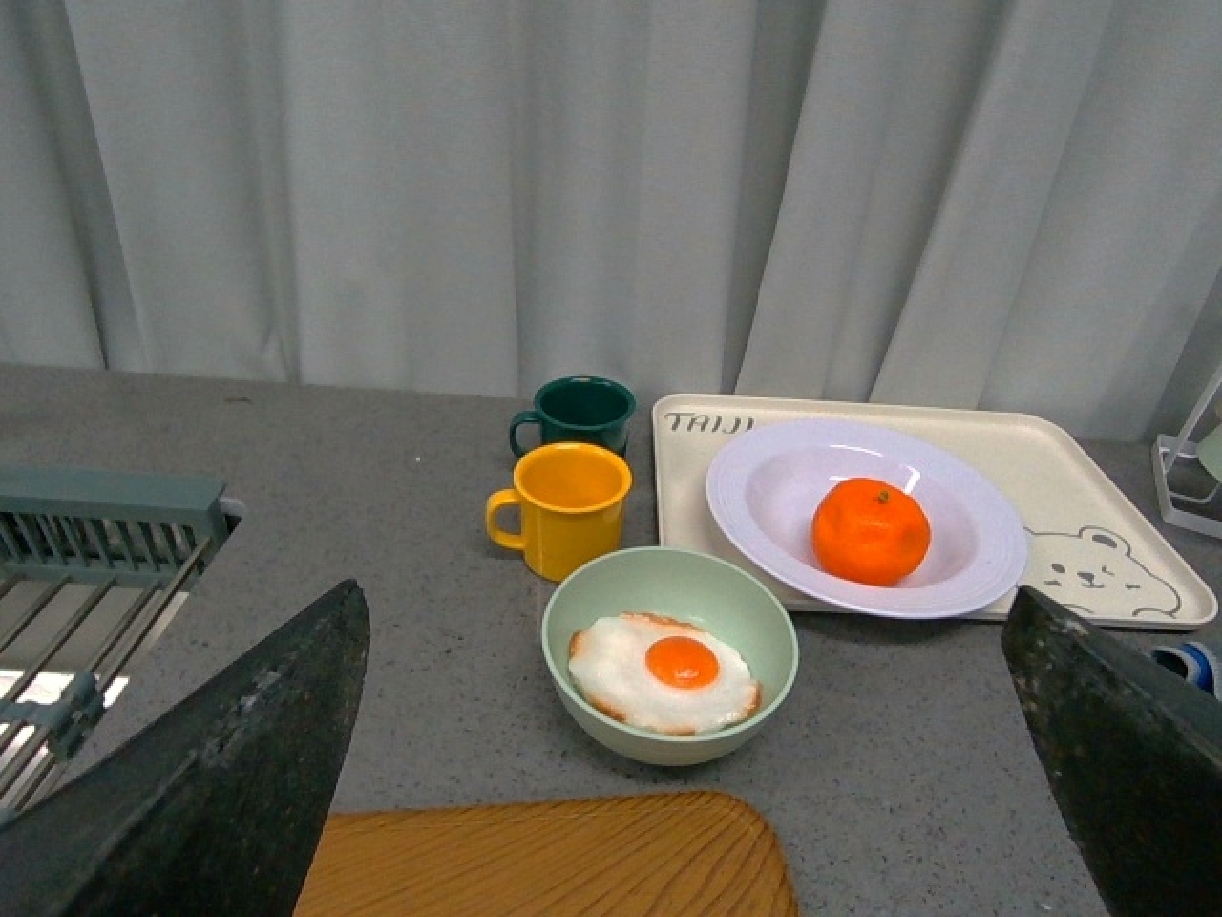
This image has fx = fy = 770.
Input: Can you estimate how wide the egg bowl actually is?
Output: 132 millimeters
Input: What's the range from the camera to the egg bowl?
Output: 427 millimeters
